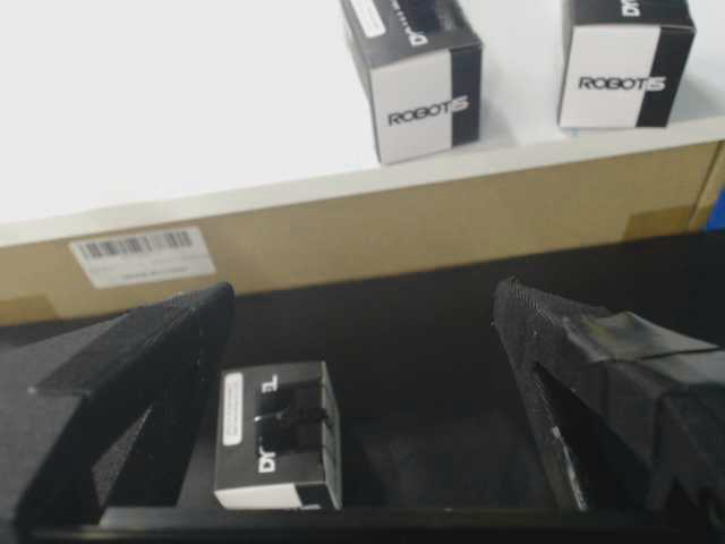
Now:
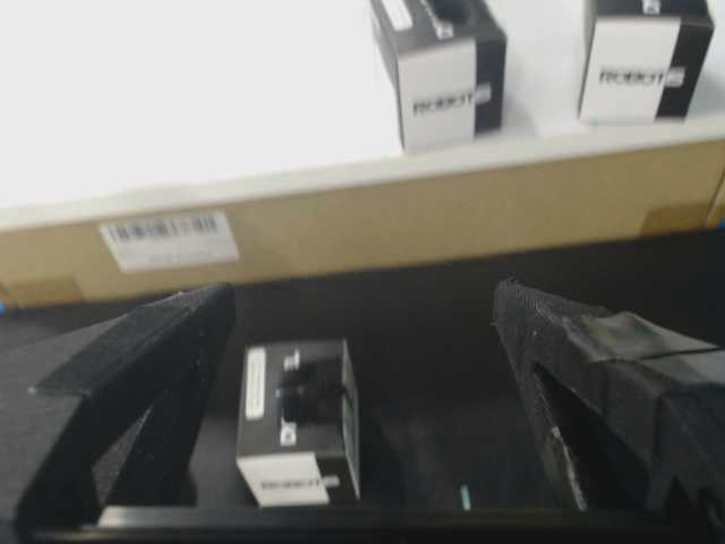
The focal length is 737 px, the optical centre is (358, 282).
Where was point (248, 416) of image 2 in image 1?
[226, 443]
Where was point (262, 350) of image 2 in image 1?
[238, 375]
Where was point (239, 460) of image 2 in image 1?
[217, 490]
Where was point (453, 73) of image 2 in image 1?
[428, 82]
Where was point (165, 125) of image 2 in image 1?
[134, 139]
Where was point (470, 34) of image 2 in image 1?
[444, 41]
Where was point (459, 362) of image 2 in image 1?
[442, 375]
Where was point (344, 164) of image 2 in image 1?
[319, 178]
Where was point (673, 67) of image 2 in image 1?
[654, 75]
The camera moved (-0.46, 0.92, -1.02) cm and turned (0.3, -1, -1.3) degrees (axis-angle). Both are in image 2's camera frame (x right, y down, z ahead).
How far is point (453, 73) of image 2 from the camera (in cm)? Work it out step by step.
Same point in image 1: (428, 82)
Lens distortion: small
Without the rotation = (428, 82) rotated by (-0.3, 1, 1.3) degrees = (445, 88)
Shift in y = 88 - 73 = 15 px
Pixels from centre = 88 - 282 = -194 px
Depth = (focal length * move down - pixels from centre * move ahead) / shift = (737 * 0.92 - (-194) * (-1.02)) / 15 = (678.04 - 197.88) / 15 = 480.16 / 15 = 32.0 cm
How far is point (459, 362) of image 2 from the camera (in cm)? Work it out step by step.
Same point in image 1: (442, 375)
Lens distortion: small
Without the rotation = (442, 375) rotated by (-0.3, 1, 1.3) degrees = (453, 381)
Shift in y = 381 - 362 = 19 px
Pixels from centre = 381 - 282 = 99 px
Depth = (focal length * move down - pixels from centre * move ahead) / shift = (737 * 0.92 - 99 * (-1.02)) / 19 = (678.04 - (-100.98)) / 19 = 779.02 / 19 = 41.0 cm
